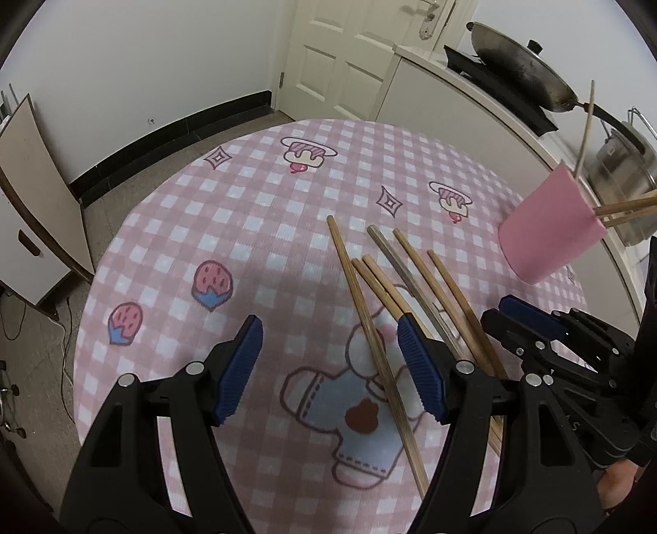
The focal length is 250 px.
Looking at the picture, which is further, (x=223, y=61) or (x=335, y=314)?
(x=223, y=61)

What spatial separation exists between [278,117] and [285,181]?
1517mm

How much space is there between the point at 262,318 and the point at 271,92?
1709mm

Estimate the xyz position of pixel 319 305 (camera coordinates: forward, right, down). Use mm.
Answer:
(152, -7, 32)

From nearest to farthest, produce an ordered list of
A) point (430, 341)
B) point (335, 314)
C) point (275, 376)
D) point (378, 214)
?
point (430, 341), point (275, 376), point (335, 314), point (378, 214)

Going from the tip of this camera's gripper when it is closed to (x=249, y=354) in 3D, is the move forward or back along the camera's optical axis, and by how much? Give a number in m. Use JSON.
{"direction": "back", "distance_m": 0.036}

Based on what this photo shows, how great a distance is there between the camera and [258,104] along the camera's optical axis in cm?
142.0

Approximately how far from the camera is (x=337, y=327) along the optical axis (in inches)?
5.79

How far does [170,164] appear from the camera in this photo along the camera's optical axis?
1.08 m

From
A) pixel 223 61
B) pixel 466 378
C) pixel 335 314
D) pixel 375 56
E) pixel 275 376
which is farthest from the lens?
pixel 223 61

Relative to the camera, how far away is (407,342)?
0.345 ft

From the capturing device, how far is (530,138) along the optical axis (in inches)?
12.11

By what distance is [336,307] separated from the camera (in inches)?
6.03

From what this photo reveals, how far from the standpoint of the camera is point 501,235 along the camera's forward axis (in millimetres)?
223

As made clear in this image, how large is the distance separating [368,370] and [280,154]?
187 millimetres

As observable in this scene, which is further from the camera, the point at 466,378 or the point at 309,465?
the point at 309,465

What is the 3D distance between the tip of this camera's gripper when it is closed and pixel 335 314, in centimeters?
2.1

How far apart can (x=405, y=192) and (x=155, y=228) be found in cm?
21.1

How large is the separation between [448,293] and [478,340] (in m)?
0.04

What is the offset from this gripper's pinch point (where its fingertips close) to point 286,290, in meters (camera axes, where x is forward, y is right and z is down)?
(0.021, -0.026, -0.012)

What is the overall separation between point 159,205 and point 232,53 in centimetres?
140.8

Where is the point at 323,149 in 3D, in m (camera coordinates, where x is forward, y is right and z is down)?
(0.229, -0.007, -0.099)

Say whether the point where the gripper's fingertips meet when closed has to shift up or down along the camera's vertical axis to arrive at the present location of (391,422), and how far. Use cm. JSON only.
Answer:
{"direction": "down", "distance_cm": 6.5}

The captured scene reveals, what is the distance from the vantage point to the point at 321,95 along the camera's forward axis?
1.19 metres

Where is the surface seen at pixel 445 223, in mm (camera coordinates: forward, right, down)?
(215, 105, -27)

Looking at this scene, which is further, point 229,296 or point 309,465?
point 229,296

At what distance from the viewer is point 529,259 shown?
7.51 inches
